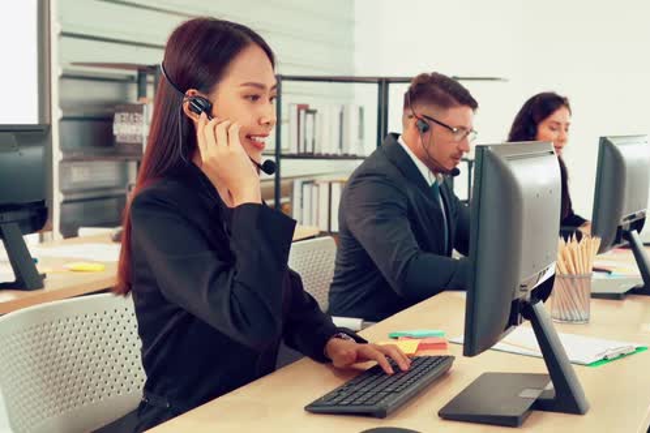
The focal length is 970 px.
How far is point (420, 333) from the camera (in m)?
2.043
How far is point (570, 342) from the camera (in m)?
1.955
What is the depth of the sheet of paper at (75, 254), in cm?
329.5
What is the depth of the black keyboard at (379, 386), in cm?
156.7
